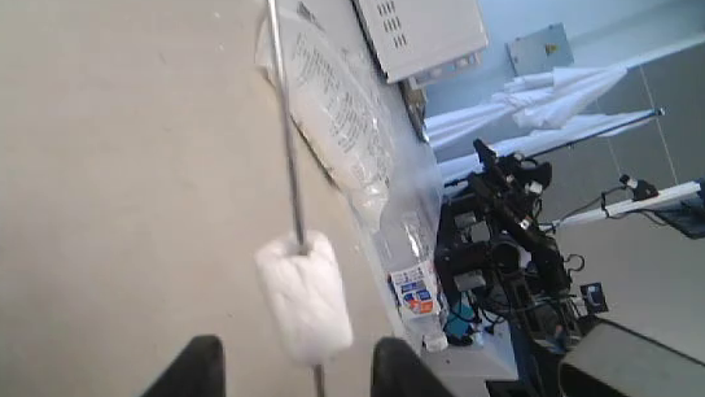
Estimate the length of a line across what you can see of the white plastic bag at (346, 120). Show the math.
Real size ≈ 23.4 cm
Opposite edges: (280, 20), (388, 183)
Apparent size = √((388 - 280)² + (183 - 20)²) = 196 px
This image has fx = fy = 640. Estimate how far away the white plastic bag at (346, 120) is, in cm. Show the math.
Depth = focal length × real size / apparent size = 640 × 23.4 / 196 = 76.4 cm
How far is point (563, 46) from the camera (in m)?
5.019
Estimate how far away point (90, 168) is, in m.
0.339
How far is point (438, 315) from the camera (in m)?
0.843
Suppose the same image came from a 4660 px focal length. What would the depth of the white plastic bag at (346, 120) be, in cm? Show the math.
Depth = focal length × real size / apparent size = 4660 × 23.4 / 196 = 556.3 cm
